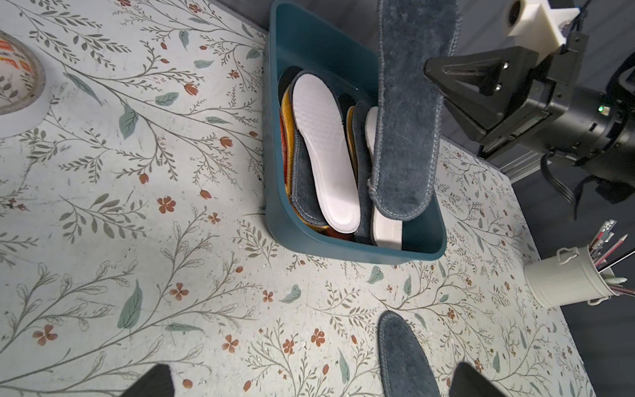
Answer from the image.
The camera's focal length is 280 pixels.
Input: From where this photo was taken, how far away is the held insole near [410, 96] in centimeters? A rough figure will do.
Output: 27 cm
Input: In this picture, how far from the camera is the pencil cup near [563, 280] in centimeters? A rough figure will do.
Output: 55 cm
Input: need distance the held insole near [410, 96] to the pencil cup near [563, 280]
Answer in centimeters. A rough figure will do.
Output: 53 cm
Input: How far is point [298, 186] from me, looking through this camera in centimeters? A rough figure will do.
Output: 31 cm
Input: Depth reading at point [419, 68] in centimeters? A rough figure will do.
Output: 27 cm
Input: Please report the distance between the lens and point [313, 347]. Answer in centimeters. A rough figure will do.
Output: 28 cm
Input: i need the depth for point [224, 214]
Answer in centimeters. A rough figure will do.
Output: 29 cm
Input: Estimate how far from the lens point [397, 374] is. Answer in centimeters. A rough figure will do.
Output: 31 cm
